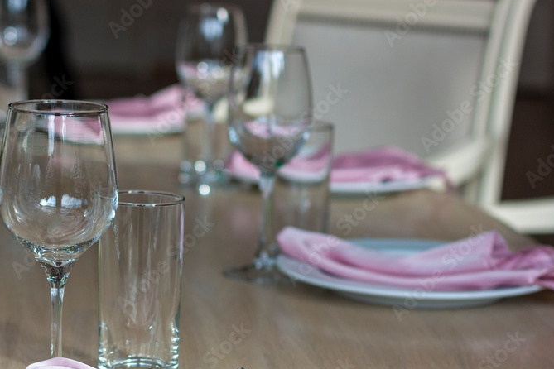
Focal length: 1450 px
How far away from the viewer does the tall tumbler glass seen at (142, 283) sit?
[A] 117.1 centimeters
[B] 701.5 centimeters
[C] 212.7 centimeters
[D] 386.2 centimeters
[A]
